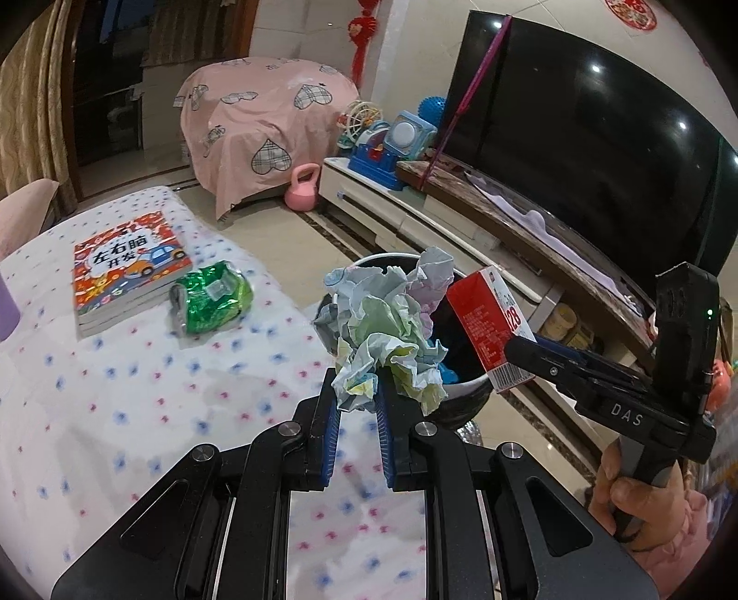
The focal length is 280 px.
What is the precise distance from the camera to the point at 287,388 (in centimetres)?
23.6

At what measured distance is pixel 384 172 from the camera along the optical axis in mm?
1085

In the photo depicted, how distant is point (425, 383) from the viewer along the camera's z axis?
4.61 inches

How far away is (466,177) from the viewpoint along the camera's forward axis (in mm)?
1027

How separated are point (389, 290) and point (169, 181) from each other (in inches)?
86.06

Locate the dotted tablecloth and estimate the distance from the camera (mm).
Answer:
[139,397], 190 mm

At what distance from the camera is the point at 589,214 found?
66.4cm

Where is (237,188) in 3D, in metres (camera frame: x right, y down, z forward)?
(-0.553, -0.543, 1.188)

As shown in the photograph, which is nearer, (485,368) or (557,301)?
(485,368)

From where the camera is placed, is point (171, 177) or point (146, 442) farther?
point (171, 177)

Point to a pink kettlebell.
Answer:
(302, 189)

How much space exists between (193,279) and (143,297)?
6.9 centimetres

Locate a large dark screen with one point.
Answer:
(591,153)

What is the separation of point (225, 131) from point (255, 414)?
1.341 meters

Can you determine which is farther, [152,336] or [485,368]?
[152,336]

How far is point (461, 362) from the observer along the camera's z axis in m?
0.360

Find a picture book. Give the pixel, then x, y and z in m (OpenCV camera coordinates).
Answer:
(127,266), at (-0.274, -0.045, 0.261)

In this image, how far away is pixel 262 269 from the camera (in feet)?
1.149

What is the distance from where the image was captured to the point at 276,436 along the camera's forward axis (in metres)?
0.075

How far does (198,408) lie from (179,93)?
6.988 ft

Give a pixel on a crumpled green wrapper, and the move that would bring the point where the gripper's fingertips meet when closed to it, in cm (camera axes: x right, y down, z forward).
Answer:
[212, 296], offset (-14.2, -4.2, 13.0)

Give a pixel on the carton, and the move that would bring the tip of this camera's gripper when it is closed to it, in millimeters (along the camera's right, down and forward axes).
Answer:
[489,323], offset (87, -21, 38)

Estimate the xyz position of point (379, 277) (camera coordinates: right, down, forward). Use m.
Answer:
(0.011, -0.011, 0.122)
